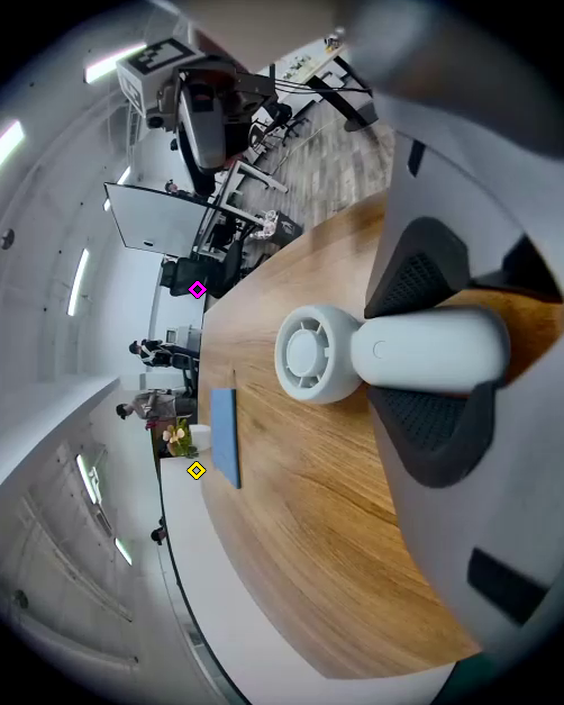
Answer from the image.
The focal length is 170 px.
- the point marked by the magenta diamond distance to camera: 68 inches
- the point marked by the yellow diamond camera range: 38 inches
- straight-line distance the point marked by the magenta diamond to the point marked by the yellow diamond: 68 inches
